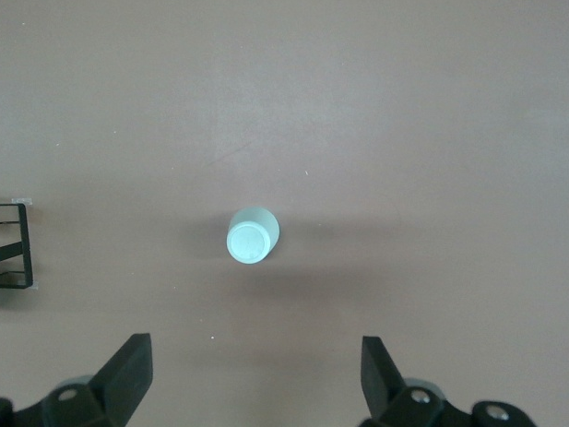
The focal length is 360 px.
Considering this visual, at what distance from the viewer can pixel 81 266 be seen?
1.810 feet

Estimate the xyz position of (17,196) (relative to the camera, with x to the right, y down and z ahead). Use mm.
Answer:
(-406, -25, 537)

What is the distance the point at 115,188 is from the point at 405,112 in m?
0.441

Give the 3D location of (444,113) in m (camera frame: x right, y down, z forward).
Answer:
(0.230, -0.144, 0.512)

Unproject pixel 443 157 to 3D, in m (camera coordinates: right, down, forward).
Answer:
(0.232, -0.082, 0.520)

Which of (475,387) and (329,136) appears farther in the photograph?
(475,387)

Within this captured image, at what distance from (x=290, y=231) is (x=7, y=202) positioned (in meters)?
0.433

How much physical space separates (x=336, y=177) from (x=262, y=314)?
0.241 m

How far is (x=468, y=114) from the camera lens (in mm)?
511

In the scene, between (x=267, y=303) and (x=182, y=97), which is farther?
(x=267, y=303)

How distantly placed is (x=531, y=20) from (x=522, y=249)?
12.87 inches

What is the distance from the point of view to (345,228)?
0.537 m

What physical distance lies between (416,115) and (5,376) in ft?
2.518

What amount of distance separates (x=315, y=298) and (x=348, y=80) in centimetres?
32.7

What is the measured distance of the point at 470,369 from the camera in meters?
0.567

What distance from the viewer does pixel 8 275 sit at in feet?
1.801

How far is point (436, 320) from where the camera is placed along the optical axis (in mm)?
556

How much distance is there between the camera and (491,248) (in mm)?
539

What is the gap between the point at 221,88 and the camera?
0.510m

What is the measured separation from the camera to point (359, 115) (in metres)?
0.513
